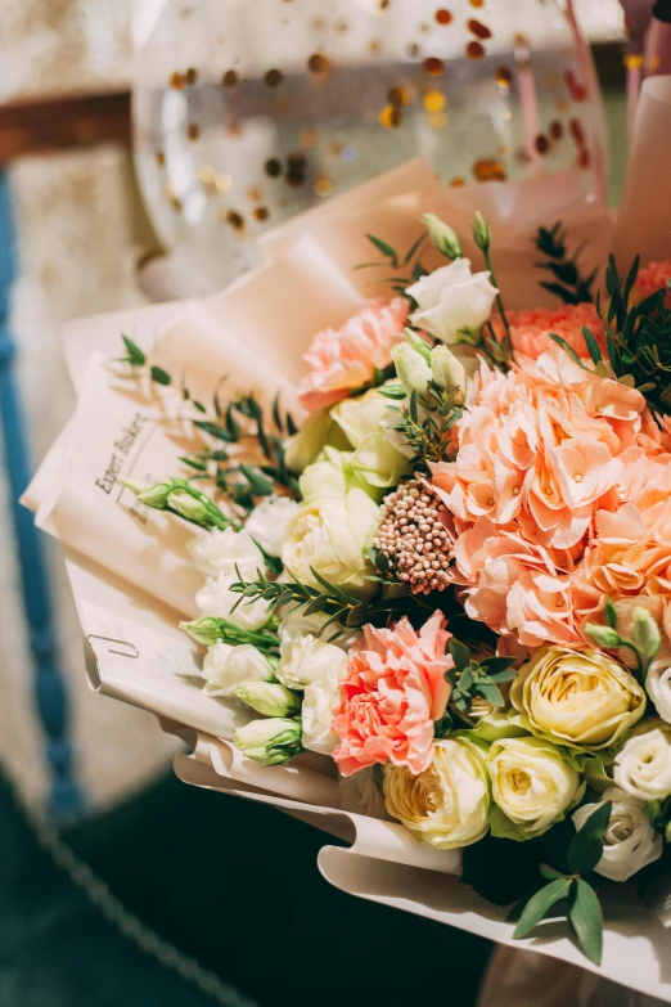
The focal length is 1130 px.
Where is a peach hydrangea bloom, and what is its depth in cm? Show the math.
Position in the image: (545, 491)
Edges: (504, 633), (579, 368)
Size in pixels = sqrt((579 - 504)^2 + (633 - 368)^2) = 275 px
Physical size: about 10.8 cm
Depth = focal length * physical size / size in pixels = 1130 * 10.8 / 275 = 44.4 cm
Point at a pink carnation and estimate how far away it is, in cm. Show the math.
Position in the image: (393, 696)
Edges: (347, 776), (436, 612)
Size in pixels = sqrt((436 - 347)^2 + (776 - 612)^2) = 187 px
Physical size: about 7.3 cm
Depth = focal length * physical size / size in pixels = 1130 * 7.3 / 187 = 44.1 cm
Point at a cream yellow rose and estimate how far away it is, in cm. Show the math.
Position in the image: (577, 697)
Edges: (512, 686), (644, 710)
Size in pixels = sqrt((644 - 512)^2 + (710 - 686)^2) = 134 px
Physical size: about 5.1 cm
Depth = focal length * physical size / size in pixels = 1130 * 5.1 / 134 = 43.0 cm
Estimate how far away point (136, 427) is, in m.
0.574
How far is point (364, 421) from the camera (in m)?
0.506
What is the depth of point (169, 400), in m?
0.592
